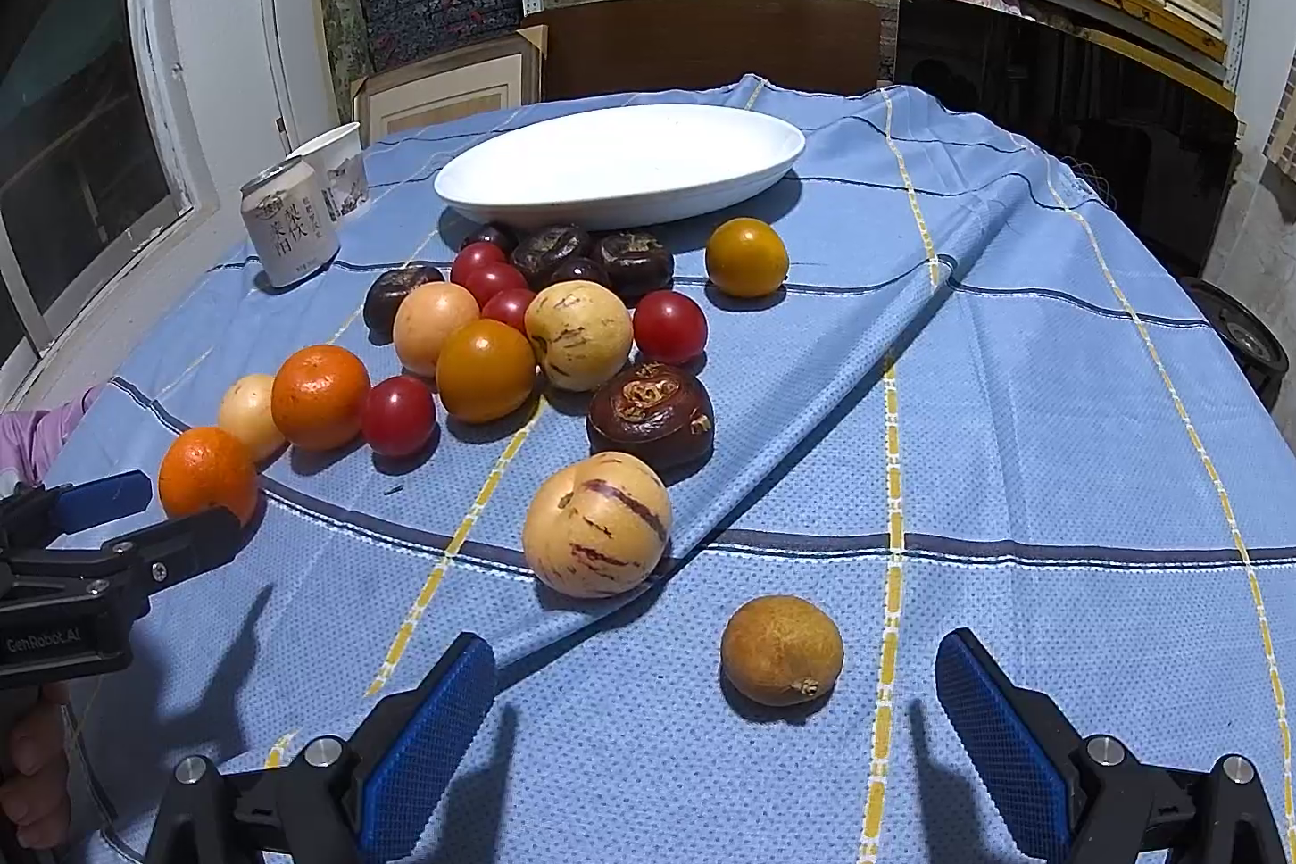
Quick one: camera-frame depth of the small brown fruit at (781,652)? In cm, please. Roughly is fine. Depth: 12 cm.
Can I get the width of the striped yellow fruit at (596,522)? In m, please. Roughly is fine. The striped yellow fruit at (596,522): about 0.04 m.
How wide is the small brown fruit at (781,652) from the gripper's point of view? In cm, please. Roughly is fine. Around 3 cm, I'd say.
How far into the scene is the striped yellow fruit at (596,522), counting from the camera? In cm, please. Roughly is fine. About 13 cm from the camera.
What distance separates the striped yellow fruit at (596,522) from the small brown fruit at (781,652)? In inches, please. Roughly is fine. Approximately 2 in.
